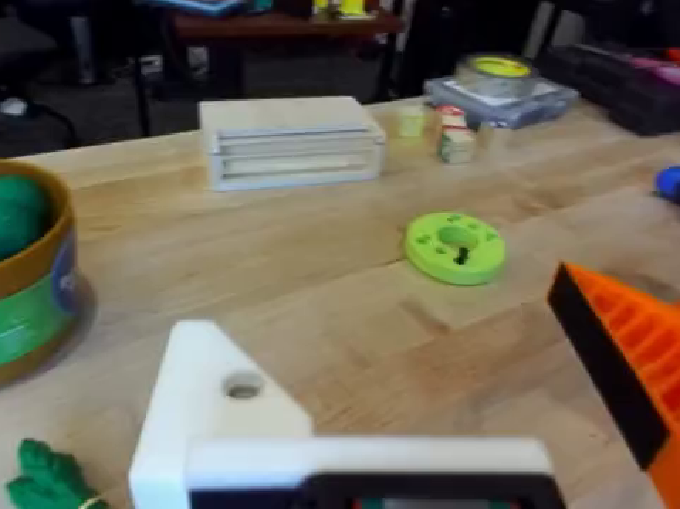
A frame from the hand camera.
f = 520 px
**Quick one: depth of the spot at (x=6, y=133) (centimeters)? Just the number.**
234.0

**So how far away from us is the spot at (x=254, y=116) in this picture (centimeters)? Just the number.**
55.4

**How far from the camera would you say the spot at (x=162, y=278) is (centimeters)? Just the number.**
41.4

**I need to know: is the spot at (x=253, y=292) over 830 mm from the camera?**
no

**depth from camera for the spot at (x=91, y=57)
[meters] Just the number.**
2.838

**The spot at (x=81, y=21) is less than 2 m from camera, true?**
no

